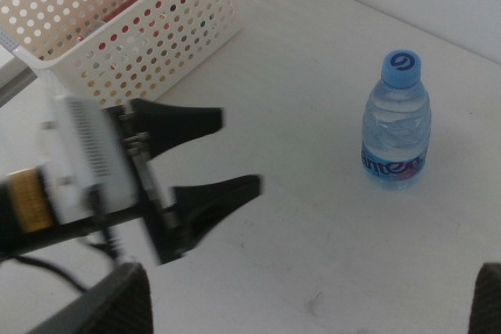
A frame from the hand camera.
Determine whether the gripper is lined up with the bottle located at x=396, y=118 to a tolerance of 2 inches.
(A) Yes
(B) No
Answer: B
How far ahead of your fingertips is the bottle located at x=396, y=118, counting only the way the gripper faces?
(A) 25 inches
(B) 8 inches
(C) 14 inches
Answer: C
